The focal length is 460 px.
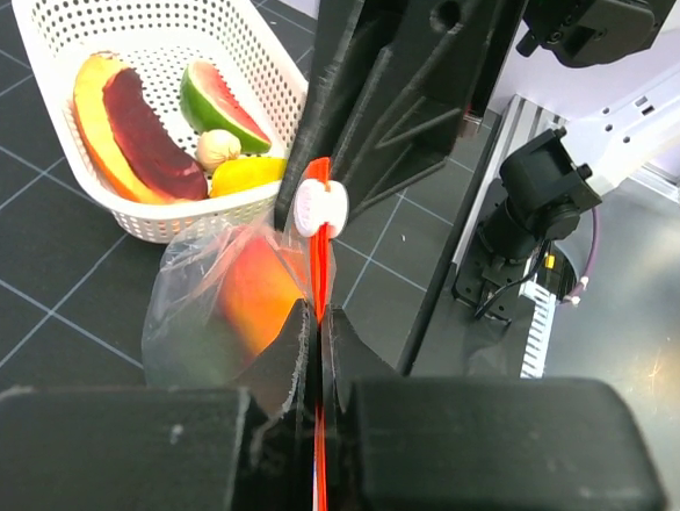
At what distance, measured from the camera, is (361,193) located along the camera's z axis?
15.5 centimetres

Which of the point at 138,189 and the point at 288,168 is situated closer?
the point at 288,168

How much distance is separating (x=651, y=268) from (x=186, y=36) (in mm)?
673

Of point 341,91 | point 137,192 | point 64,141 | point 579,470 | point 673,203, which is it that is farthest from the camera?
point 673,203

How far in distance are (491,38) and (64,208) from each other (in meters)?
0.41

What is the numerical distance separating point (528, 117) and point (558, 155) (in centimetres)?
31.1

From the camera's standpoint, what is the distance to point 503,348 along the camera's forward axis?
0.47 meters

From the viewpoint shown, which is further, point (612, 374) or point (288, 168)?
point (612, 374)

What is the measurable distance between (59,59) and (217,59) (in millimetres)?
179

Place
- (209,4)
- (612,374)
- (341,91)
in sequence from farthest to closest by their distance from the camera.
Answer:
1. (209,4)
2. (612,374)
3. (341,91)

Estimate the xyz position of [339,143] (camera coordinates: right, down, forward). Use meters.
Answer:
(0.000, -0.035, 0.143)

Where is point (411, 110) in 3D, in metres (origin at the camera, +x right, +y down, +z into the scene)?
(0.026, -0.052, 0.164)

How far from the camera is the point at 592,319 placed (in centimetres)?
52.4

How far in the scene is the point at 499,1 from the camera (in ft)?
0.49

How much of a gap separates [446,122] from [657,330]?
0.51 meters

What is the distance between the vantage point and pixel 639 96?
38.6cm

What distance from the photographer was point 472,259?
51.1 centimetres

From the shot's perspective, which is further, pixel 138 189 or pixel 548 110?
pixel 548 110

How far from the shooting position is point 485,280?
499 mm

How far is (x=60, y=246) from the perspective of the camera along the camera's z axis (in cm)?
40.7

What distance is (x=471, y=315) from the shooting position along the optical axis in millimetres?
484

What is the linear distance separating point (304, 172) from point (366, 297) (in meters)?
0.33

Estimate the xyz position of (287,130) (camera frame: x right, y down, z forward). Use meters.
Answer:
(-0.061, -0.142, 0.520)
